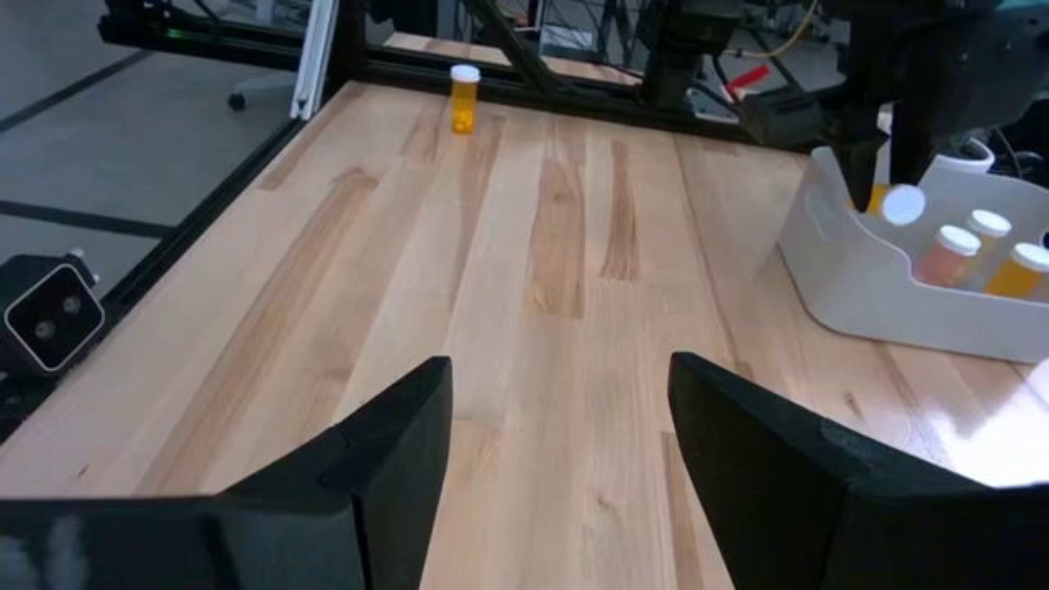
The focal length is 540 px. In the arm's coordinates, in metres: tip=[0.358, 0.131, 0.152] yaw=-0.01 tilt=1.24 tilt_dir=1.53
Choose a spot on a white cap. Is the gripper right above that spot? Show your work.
White cap: at (989, 223)
Where the gripper would land: below the picture
Offset right in the picture ~ 0.348 m
Offset up in the picture ~ 0.266 m
Picture right, in the arm's axes = (cos(yaw), sin(yaw)) = (cos(-0.01), sin(-0.01)) = (1.000, -0.010)
Picture up, in the arm's axes = (-sin(yaw), cos(yaw)) = (0.010, 1.000)
Move = offset right * picture right + offset up * picture up = 0.348 * (1.000, -0.010) + 0.266 * (0.010, 1.000) = (0.351, 0.263) m
New position = tip + move = (0.358, 0.131) + (0.351, 0.263) = (0.709, 0.394) m
Length of the move = sqrt(0.351**2 + 0.263**2) = 0.439 m
Lined up (within 0.02 m)? 0.439 >= 0.02, so no
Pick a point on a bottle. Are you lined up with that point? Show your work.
Bottle: at (941, 267)
Where the gripper would land: below the picture
Offset right in the picture ~ 0.310 m
Offset up in the picture ~ 0.239 m
Picture right, in the arm's axes = (cos(yaw), sin(yaw)) = (cos(-0.01), sin(-0.01)) = (1.000, -0.010)
Picture up, in the arm's axes = (-sin(yaw), cos(yaw)) = (0.010, 1.000)
Move = offset right * picture right + offset up * picture up = 0.310 * (1.000, -0.010) + 0.239 * (0.010, 1.000) = (0.312, 0.236) m
New position = tip + move = (0.358, 0.131) + (0.312, 0.236) = (0.670, 0.367) m
Length of the move = sqrt(0.312**2 + 0.236**2) = 0.391 m
Lined up (within 0.02 m)? 0.391 >= 0.02, so no
